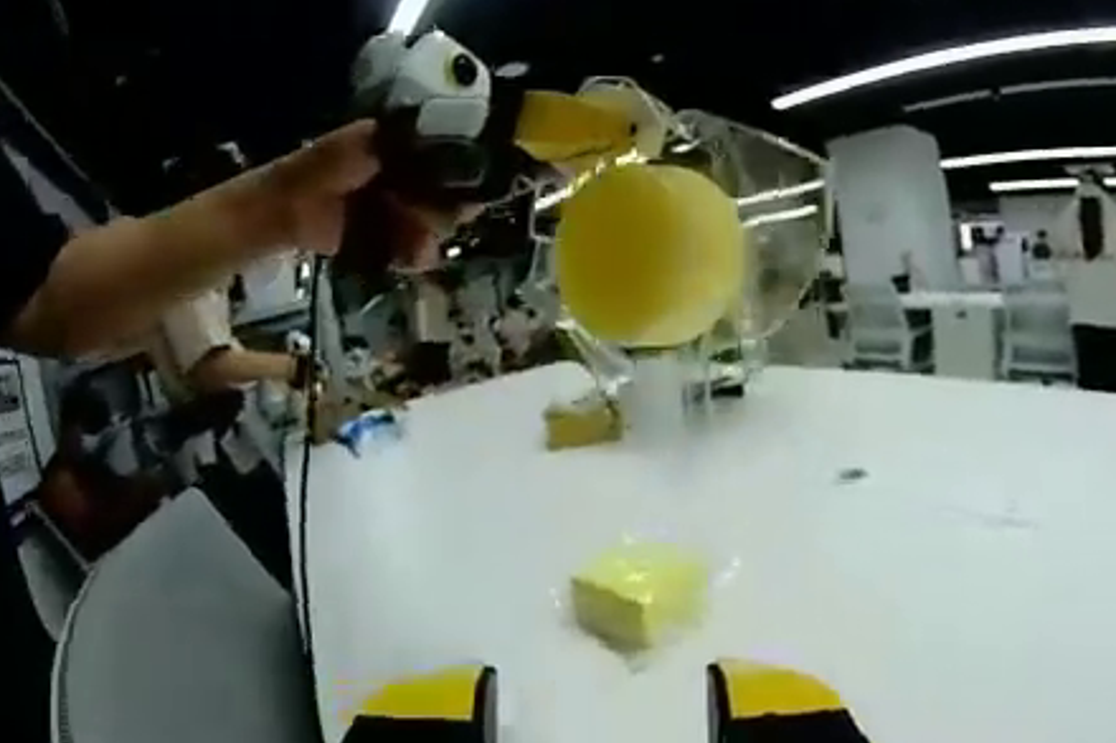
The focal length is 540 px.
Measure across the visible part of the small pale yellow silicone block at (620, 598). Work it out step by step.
Physical span ≈ 10.4 cm
Edge pixels: (571, 598), (706, 598)
Span in pixels = 706 - 571 = 135 px
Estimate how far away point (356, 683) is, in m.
0.353
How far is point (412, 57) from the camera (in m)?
0.228
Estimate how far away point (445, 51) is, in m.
0.241
